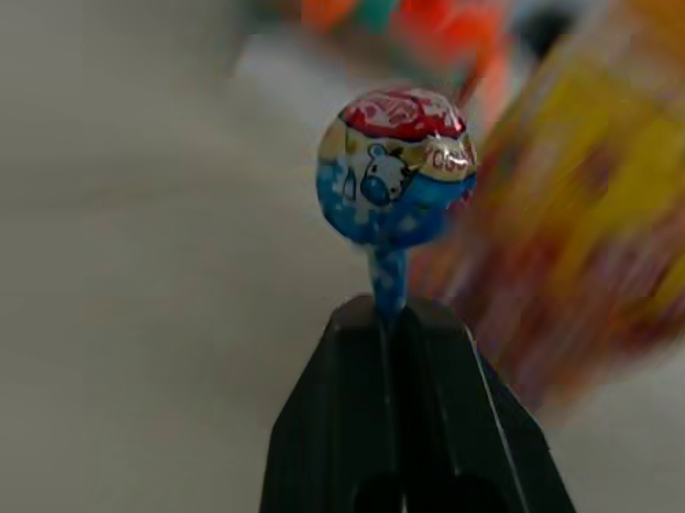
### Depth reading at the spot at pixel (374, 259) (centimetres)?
I'd estimate 8.8 centimetres.

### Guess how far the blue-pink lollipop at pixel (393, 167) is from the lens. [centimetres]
Somewhere near 8.3 centimetres.

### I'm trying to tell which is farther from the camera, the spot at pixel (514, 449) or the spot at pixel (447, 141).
The spot at pixel (447, 141) is farther.

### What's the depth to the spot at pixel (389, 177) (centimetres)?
The camera is 8.3 centimetres from the spot at pixel (389, 177).

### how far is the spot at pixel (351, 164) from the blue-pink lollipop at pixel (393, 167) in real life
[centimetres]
Around 0.7 centimetres, point to point.

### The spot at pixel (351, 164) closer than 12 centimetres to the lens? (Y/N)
Y

